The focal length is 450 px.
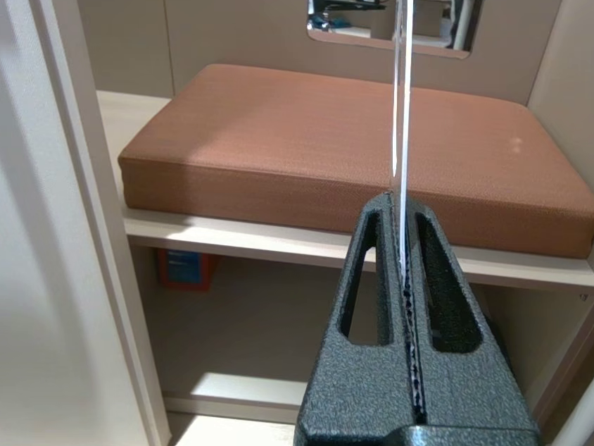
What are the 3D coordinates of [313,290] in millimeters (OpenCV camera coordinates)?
(42, 157, 1057)

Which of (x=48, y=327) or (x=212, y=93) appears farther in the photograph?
(x=212, y=93)

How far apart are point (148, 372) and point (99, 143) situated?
361 millimetres

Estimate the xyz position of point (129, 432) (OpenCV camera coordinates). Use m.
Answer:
(-0.263, 0.333, 0.746)

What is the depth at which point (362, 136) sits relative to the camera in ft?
2.384

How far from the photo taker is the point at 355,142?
704 millimetres

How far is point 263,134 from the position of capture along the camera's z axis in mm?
707

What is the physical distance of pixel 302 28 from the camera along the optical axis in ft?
3.075

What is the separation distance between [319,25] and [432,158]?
1.420 feet

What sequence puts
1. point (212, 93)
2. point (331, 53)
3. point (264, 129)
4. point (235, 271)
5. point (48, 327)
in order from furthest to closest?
point (235, 271), point (331, 53), point (212, 93), point (264, 129), point (48, 327)

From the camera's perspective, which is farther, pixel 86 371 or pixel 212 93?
pixel 212 93

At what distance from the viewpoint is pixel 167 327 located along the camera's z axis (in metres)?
0.969

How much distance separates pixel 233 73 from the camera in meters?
0.935

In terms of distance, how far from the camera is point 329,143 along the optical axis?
0.694 metres

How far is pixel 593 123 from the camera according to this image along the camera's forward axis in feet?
2.169

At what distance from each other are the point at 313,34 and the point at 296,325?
1.987 ft

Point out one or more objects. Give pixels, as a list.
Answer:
- sign (400, 84)

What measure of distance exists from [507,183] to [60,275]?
592 millimetres
